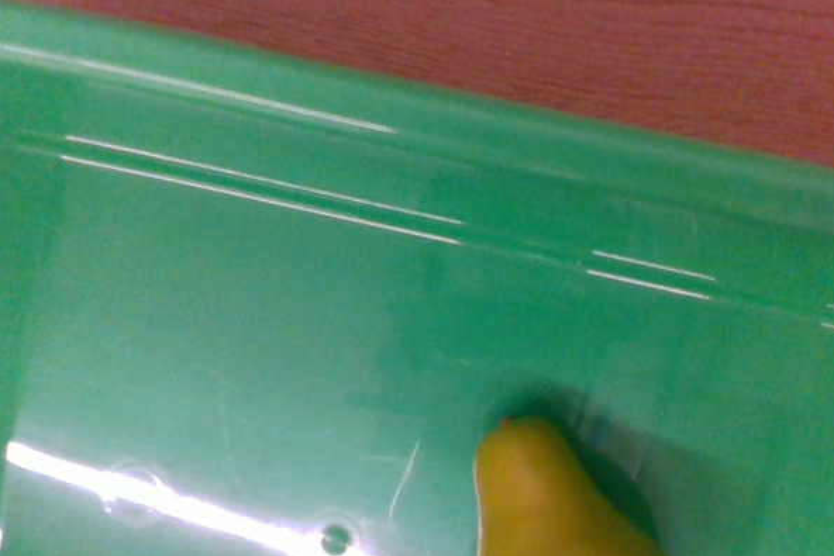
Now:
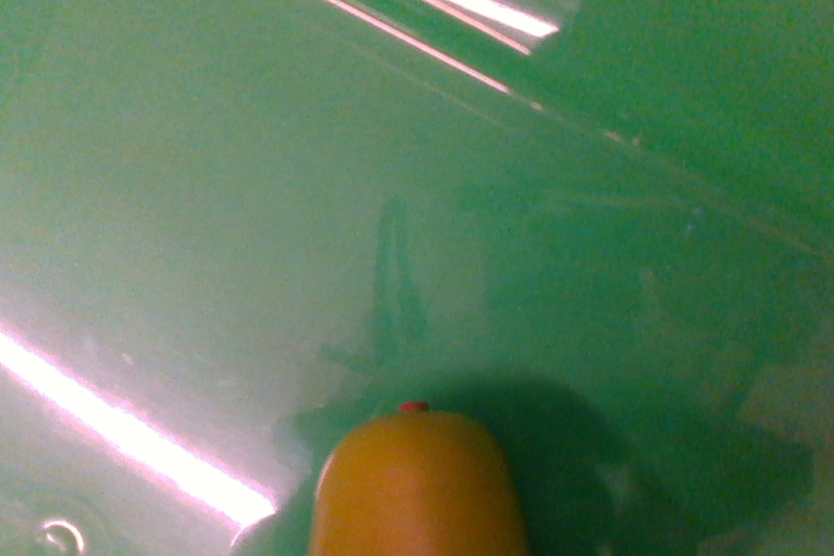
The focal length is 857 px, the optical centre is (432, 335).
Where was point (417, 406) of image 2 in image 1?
[508, 418]
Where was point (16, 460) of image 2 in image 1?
[304, 501]
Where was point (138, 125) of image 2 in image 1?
[329, 316]
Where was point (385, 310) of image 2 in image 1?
[476, 373]
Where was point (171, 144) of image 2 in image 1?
[347, 320]
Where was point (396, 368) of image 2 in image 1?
[489, 401]
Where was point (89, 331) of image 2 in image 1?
[327, 424]
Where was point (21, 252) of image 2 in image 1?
[283, 393]
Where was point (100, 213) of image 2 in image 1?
[319, 363]
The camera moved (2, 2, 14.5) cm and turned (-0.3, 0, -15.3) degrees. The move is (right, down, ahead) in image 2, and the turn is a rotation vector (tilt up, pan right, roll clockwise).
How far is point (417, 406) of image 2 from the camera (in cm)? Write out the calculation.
In image 1: (508, 418)
Lens distortion: small
Corrected for the turn = (508, 418) rotated by (0.3, 0, 15.3) degrees = (484, 431)
Disparity in x = 484 − 417 = 67 px
Pixels from centre = 484 − 432 = 52 px
Depth = (focal length × move right − pixels from centre × move ahead) ÷ disparity = (857 × 2 − 52 × 14.5) ÷ 67 = (1714 − 754) ÷ 67 = 960 ÷ 67 = 14.3 cm
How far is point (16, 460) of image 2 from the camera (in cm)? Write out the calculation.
In image 1: (304, 501)
Lens distortion: small
Corrected for the turn = (304, 501) rotated by (0.3, 0, 15.3) degrees = (265, 457)
Disparity in x = 265 − 16 = 249 px
Pixels from centre = 265 − 432 = -167 px
Depth = (focal length × move right − pixels from centre × move ahead) ÷ disparity = (857 × 2 − (-167) × 14.5) ÷ 249 = (1714 − (-2421.5)) ÷ 249 = 4135.5 ÷ 249 = 16.6 cm
